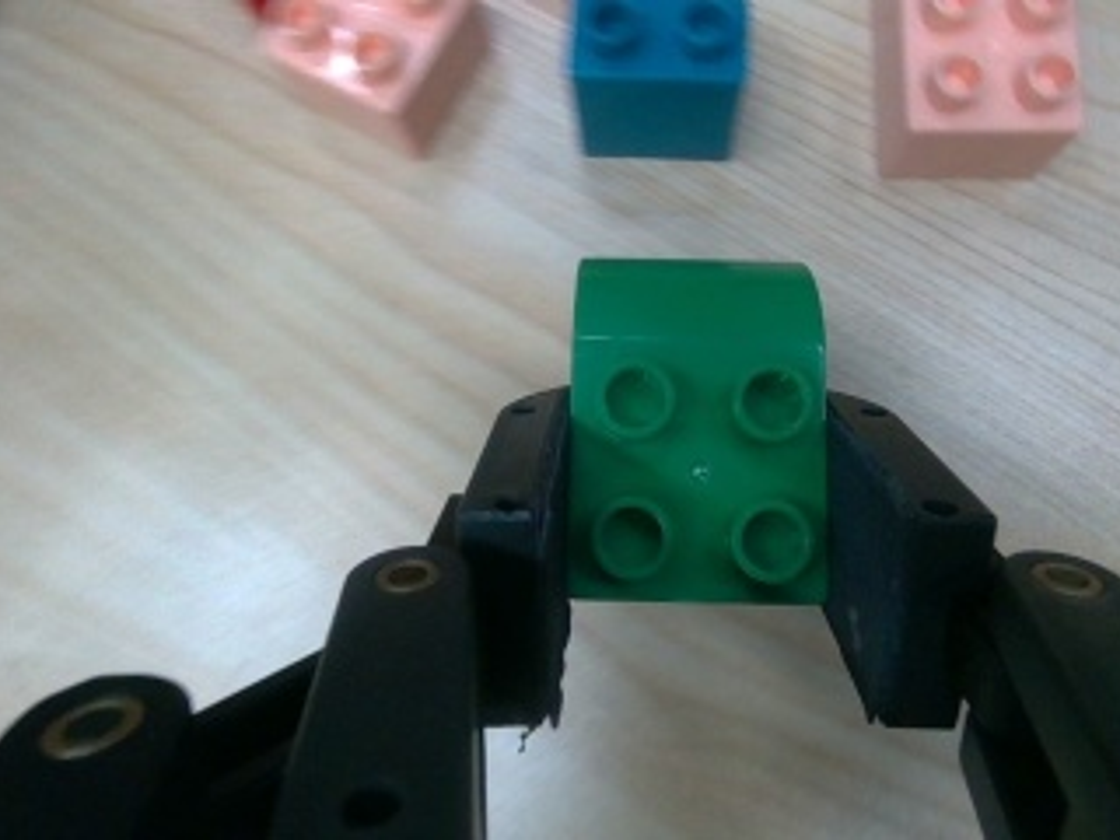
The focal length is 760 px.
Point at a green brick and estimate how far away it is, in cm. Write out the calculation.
Location: (701, 344)
Opposite edges: (575, 430), (824, 430)
Span in the image = 824 - 575 = 249 px
True span ≈ 3.0 cm
Distance = focal length * true span / span in the image = 760 * 3.0 / 249 = 9.2 cm
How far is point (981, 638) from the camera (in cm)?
7.2
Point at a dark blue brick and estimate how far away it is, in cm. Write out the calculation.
Location: (659, 61)
Opposite edges: (572, 80), (743, 80)
Span in the image = 743 - 572 = 171 px
True span ≈ 3.0 cm
Distance = focal length * true span / span in the image = 760 * 3.0 / 171 = 13.3 cm
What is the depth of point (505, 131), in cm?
16.2
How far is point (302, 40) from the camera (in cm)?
14.4
